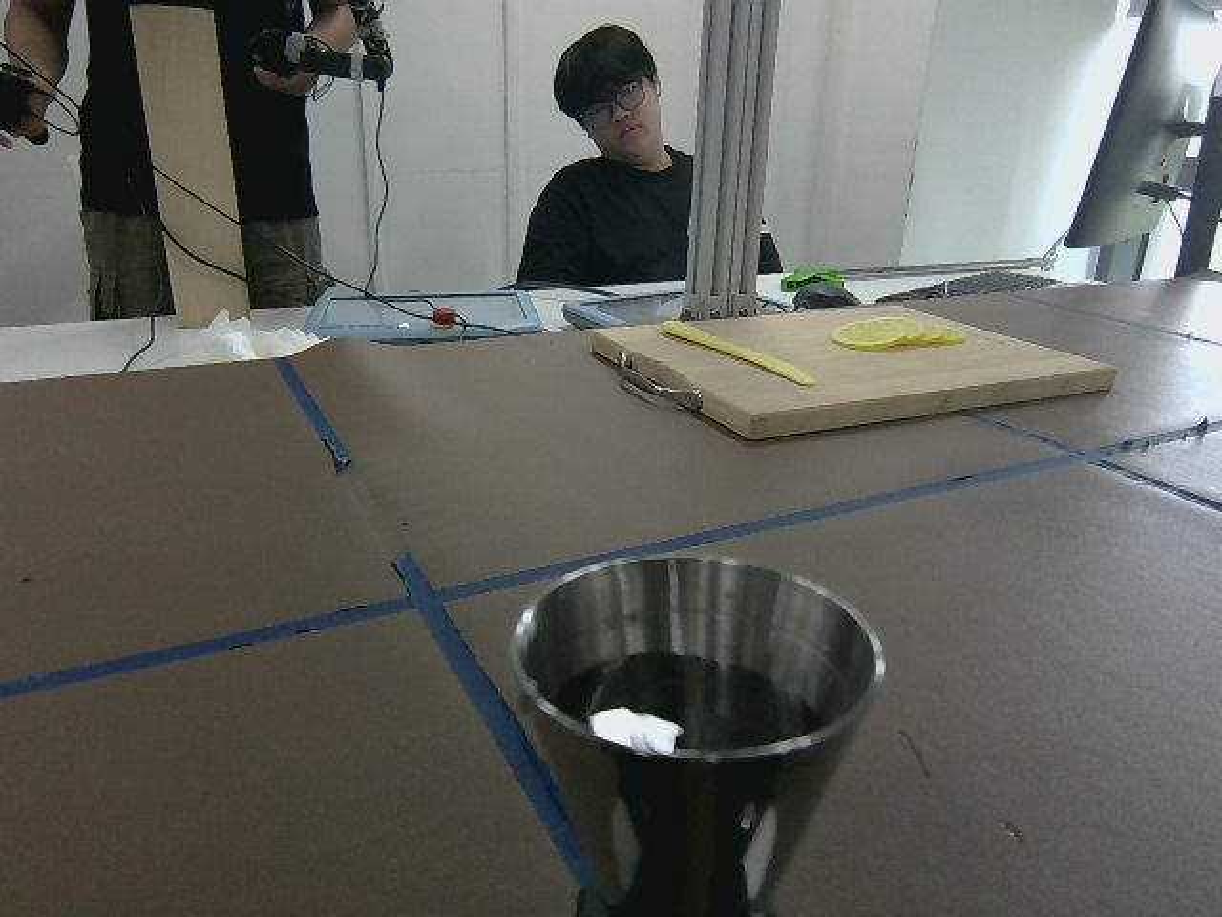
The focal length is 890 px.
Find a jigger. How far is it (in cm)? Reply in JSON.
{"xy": [736, 650], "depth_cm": 20.3}
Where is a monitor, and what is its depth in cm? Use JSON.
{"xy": [1156, 119], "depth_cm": 119.2}
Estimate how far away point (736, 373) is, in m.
0.618
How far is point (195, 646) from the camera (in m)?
0.325
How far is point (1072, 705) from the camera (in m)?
0.306
